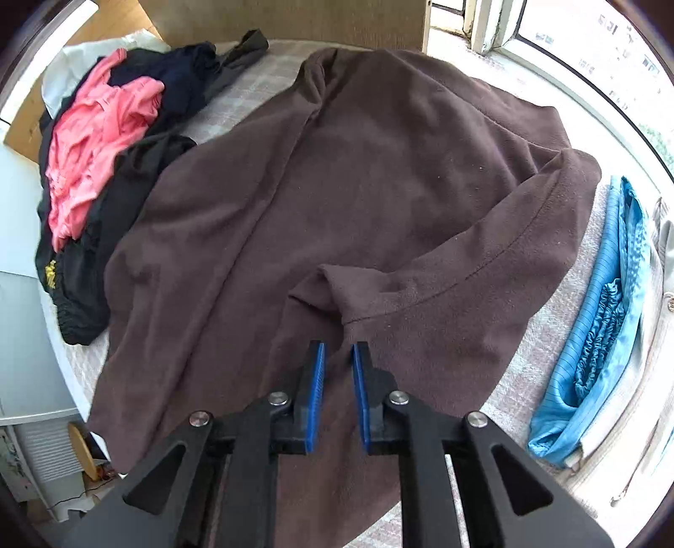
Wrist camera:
1. Can you tell if point (417, 418) is more than 0.05 m away from the camera? Reply YES or NO.
YES
2. Camera distance of point (449, 366)? Tell me briefly.
Point (449, 366) sits about 0.124 m away.
3. Find the distance between point (364, 482) and the camera. Tell me briefly.
It's about 0.121 m away.
4. Could you check which is nearer to the camera, point (130, 371) or point (517, 190)? Tell me briefly.
Point (517, 190), it seems.
